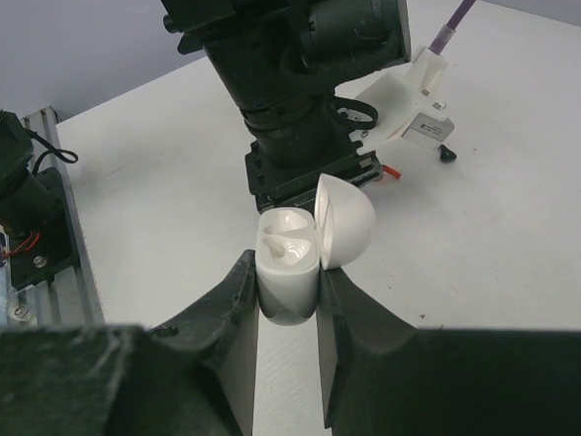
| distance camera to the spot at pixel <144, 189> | 475 mm |
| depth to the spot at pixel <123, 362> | 34 mm |
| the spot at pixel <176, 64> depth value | 753 mm |
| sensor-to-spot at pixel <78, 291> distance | 391 mm |
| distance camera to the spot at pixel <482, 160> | 399 mm |
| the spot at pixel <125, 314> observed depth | 360 mm |
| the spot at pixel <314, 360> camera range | 298 mm |
